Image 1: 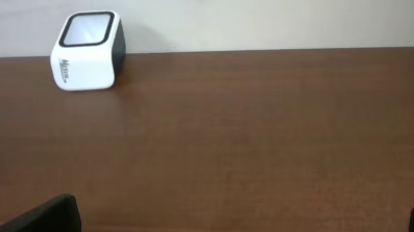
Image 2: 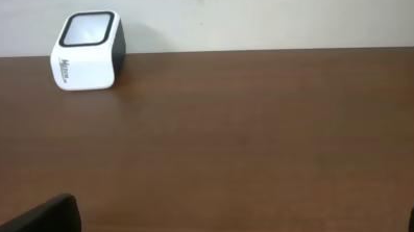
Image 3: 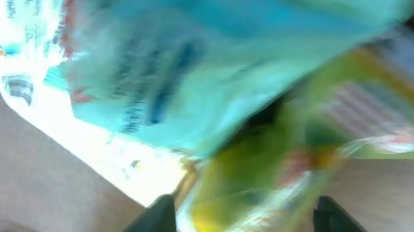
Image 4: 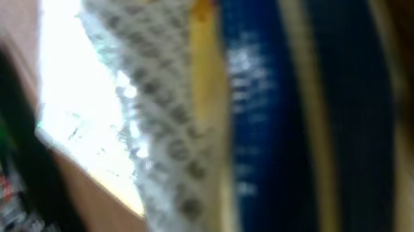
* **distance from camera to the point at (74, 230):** 34 centimeters
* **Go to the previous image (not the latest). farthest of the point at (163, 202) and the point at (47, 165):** the point at (47, 165)
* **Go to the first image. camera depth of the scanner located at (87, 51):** 51 centimeters
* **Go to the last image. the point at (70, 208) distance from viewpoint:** 33 centimeters
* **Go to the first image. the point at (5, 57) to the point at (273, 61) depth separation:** 11 centimeters
